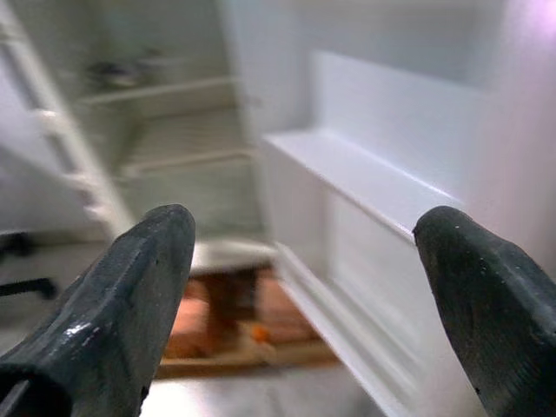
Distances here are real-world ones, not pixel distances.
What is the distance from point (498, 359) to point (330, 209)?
46.3 centimetres

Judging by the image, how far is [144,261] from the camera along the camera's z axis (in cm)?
7.0

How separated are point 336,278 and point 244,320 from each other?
0.45 meters

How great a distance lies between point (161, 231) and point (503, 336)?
0.231 ft

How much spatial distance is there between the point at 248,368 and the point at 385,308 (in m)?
0.50

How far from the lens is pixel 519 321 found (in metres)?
0.06

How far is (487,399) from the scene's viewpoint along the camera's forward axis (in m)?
0.07

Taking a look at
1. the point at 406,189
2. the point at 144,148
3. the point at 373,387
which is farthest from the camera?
the point at 144,148

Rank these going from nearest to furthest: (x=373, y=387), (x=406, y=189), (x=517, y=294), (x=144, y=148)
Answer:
(x=517, y=294)
(x=406, y=189)
(x=373, y=387)
(x=144, y=148)

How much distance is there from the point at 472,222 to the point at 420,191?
27.0cm

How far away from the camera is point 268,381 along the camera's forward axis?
83.5cm

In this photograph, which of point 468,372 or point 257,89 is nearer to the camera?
point 468,372

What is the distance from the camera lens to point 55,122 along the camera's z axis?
591 millimetres

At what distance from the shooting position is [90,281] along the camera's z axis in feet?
0.21

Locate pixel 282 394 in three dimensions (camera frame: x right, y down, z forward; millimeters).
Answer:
(8, 440, 809)

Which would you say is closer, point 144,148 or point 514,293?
point 514,293

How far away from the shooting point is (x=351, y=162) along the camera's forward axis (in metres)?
0.40

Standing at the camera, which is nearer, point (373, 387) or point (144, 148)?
point (373, 387)

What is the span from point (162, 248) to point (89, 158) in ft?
2.25

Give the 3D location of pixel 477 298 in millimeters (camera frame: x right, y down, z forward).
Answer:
(41, 19, 73)

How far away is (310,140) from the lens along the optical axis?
0.45 metres

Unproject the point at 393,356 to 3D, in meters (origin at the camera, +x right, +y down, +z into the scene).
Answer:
(0.160, 0.211, 0.486)

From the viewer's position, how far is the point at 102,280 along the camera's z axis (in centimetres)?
6.3
